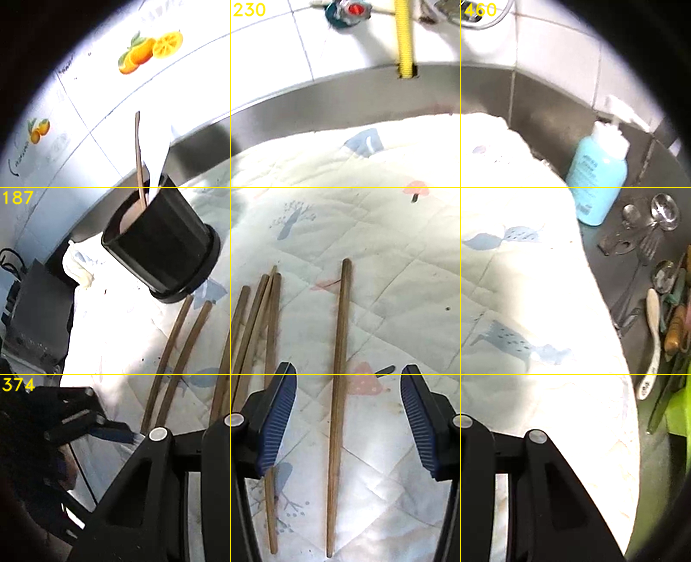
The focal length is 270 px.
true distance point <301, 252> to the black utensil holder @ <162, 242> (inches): 6
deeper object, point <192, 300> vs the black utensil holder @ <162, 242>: point <192, 300>
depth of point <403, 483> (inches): 5
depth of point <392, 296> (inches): 8
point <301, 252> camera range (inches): 10
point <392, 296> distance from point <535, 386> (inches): 5
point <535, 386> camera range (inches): 6
